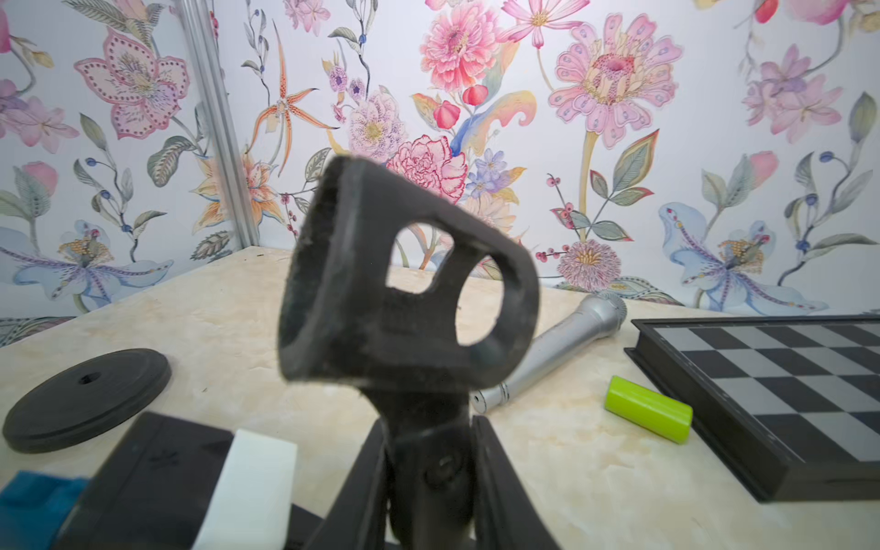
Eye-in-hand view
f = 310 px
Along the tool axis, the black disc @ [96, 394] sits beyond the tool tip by 14.1 cm.
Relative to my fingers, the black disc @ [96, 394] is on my left.
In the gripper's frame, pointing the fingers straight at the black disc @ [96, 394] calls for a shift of 31.4 cm to the left and 14.3 cm down.
